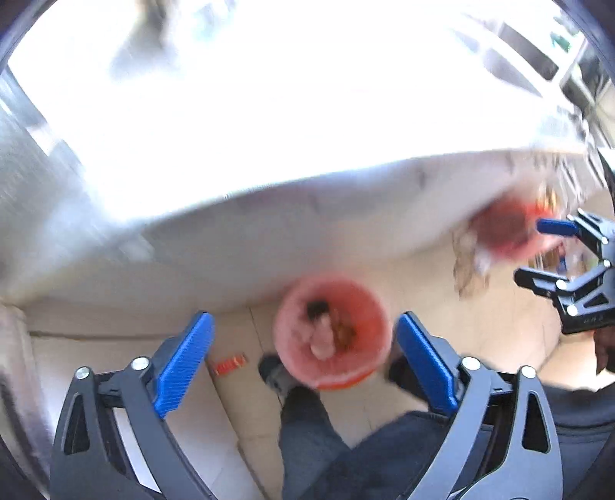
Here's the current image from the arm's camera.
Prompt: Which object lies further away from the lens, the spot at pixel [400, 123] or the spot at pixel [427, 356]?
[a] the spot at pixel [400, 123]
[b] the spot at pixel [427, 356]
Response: [a] the spot at pixel [400, 123]

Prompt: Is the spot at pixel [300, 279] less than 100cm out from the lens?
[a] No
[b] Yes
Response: [b] Yes

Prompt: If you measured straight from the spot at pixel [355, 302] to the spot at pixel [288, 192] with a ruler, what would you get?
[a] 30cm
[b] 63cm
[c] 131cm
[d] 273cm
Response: [b] 63cm

